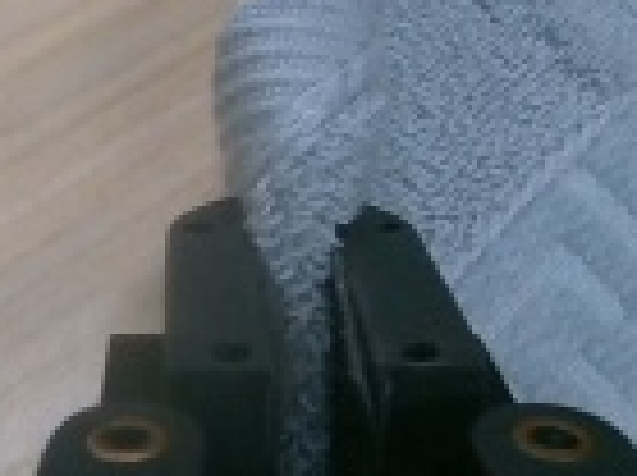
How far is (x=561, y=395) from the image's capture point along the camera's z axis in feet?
0.401

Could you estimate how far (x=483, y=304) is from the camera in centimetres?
12.8

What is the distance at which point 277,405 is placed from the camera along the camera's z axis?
3.29 inches

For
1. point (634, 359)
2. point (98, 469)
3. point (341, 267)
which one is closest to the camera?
point (98, 469)

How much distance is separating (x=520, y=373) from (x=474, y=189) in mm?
30

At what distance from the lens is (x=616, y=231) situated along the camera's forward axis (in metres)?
0.148

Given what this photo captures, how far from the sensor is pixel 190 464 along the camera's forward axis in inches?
2.70

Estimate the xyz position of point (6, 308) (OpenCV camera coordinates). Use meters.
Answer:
(-0.037, 0.008, 0.115)

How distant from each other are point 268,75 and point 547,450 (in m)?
0.062

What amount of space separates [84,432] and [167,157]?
2.61 inches

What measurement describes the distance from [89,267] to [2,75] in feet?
0.102

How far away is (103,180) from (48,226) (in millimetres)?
10

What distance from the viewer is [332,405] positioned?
94 millimetres

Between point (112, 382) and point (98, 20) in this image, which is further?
point (98, 20)

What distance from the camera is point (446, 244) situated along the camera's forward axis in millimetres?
134

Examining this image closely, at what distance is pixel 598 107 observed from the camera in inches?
6.55

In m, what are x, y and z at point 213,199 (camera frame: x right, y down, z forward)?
(-0.014, -0.005, 0.126)

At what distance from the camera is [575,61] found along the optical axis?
0.170 metres

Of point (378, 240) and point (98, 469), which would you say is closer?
point (98, 469)

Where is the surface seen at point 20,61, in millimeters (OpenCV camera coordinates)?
(-41, -24, 133)

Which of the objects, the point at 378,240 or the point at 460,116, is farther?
the point at 460,116

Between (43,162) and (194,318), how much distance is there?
0.168 ft

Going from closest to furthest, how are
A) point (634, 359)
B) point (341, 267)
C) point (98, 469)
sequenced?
1. point (98, 469)
2. point (341, 267)
3. point (634, 359)
